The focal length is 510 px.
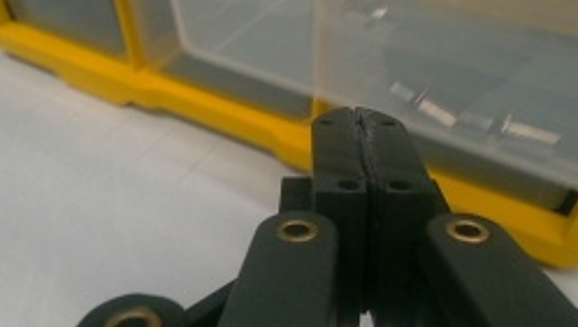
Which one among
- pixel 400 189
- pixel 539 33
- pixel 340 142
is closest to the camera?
pixel 400 189

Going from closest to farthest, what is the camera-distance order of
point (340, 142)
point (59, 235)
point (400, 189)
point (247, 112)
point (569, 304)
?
point (569, 304)
point (400, 189)
point (340, 142)
point (59, 235)
point (247, 112)

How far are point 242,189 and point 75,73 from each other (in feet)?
0.454

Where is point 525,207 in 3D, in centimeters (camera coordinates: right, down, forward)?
(10.2, 1.9, 21.3)

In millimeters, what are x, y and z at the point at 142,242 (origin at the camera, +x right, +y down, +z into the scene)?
(-68, 37, 240)

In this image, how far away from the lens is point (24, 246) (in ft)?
0.786

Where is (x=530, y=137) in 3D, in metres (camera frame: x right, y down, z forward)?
(0.092, -0.010, 0.187)

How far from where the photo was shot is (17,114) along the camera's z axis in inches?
12.23

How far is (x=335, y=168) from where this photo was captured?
0.092 metres

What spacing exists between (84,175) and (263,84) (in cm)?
10.7

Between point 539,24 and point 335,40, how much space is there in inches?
3.06

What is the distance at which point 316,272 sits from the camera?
0.066 metres

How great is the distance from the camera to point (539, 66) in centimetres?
16.3

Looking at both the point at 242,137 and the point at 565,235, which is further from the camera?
the point at 242,137

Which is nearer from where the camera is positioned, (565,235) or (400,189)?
(400,189)

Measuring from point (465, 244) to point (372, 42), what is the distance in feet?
0.444

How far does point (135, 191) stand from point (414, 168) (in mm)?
201

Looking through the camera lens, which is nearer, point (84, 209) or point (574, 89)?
point (574, 89)

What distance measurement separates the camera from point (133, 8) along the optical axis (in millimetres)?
269

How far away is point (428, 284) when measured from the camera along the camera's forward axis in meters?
0.078

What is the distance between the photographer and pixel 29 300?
0.219 m

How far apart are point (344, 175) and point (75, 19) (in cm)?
27.0

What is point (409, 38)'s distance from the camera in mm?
181
